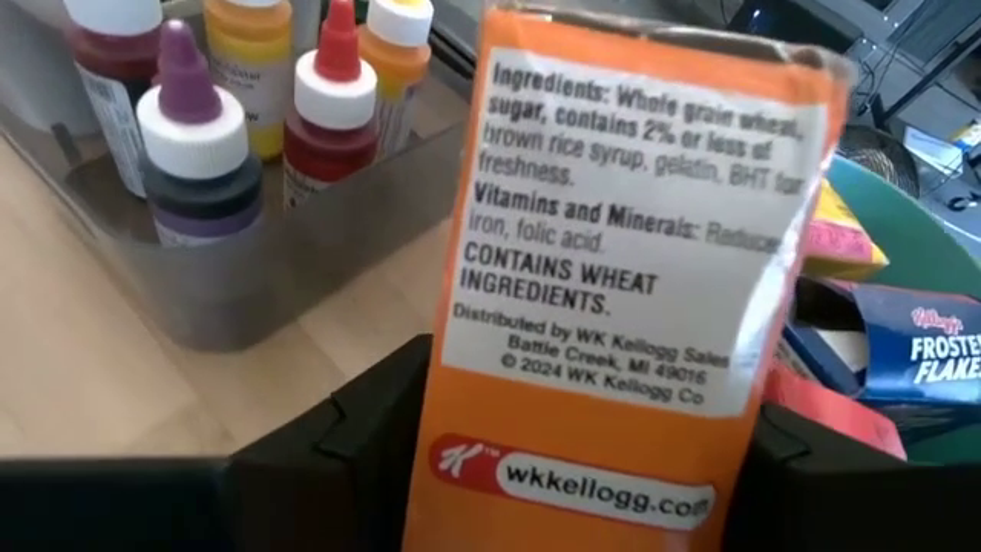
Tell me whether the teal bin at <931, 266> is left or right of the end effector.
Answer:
Right.
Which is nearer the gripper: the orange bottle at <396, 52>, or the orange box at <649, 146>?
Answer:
The orange box.
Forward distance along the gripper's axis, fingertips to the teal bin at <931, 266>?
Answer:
3.1 inches.
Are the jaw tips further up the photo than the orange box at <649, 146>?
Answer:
No.
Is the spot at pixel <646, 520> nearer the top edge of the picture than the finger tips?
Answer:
No.
